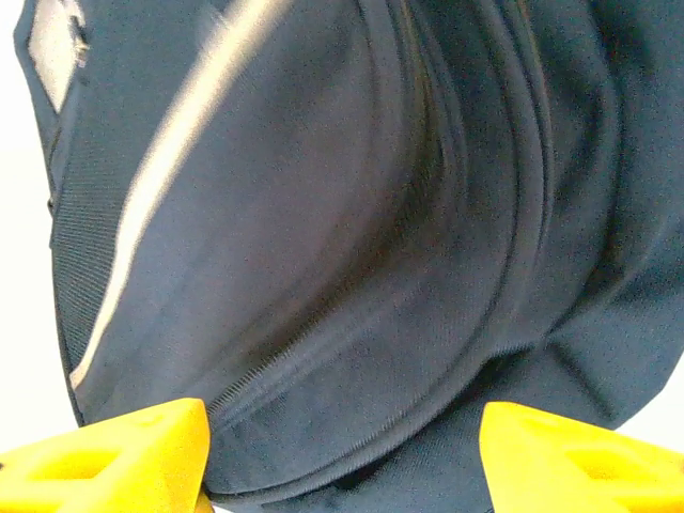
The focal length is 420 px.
Seen from the camera, the spot at (627, 475) lies at a depth of 7 cm.
The z-distance from the camera to the spot at (157, 436) is 7 cm.
distance from the spot at (607, 333) to the spot at (584, 384) is roughly 2 cm
In this image, the depth of the spot at (20, 491) is roughly 6 cm.
